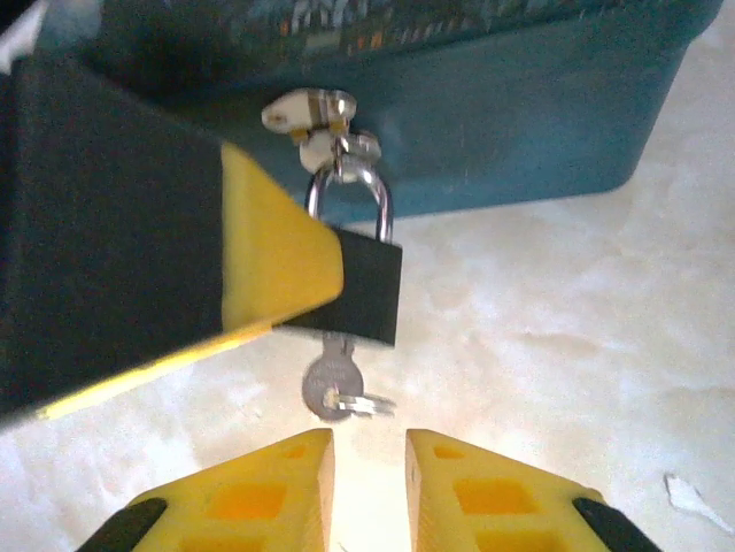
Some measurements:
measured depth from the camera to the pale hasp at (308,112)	107 millimeters
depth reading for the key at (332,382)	109 millimeters
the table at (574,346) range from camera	131 millimeters
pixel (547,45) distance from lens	87 millimeters
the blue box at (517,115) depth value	107 millimeters
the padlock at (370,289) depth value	112 millimeters
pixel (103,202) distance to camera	66 millimeters
